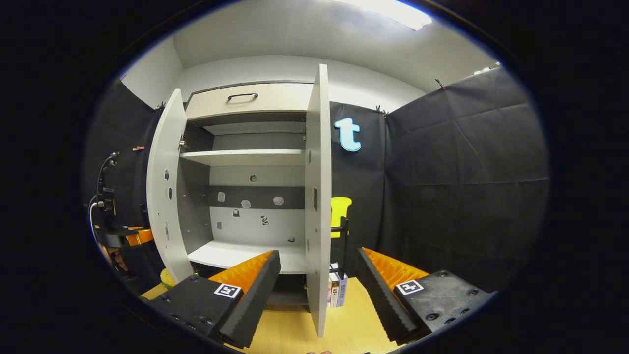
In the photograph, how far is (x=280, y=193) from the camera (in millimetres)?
237

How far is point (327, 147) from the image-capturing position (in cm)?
7.3

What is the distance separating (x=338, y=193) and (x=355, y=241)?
138 mm

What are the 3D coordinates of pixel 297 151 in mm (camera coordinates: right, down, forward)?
(-19, -36, 164)

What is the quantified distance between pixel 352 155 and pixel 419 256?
0.955ft

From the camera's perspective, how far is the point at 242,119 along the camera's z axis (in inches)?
6.55

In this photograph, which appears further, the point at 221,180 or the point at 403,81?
the point at 403,81

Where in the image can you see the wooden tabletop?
(295,329)

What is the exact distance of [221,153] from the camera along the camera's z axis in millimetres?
148

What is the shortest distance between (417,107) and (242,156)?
371 mm

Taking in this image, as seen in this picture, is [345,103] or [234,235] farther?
[345,103]

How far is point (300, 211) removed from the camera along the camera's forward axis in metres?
0.24

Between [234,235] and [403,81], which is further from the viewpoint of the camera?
[403,81]

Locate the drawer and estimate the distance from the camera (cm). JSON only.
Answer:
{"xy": [248, 101], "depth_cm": 14.9}

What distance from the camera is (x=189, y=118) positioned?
134 mm

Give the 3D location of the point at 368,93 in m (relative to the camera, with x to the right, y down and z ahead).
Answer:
(0.279, -0.517, 0.672)

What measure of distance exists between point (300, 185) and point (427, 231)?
25.0cm

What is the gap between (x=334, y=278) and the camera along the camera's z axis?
0.17m

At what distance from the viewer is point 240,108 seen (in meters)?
0.15
